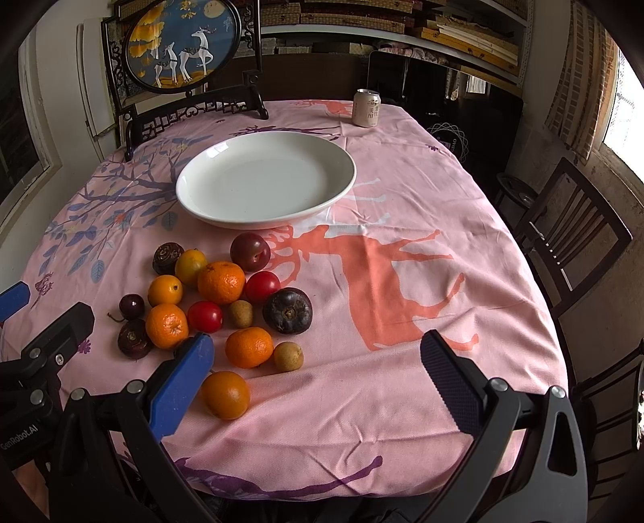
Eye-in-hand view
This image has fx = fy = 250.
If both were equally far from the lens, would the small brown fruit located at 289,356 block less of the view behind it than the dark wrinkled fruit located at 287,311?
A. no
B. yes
B
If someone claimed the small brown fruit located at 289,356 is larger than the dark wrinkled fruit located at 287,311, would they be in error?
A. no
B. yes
B
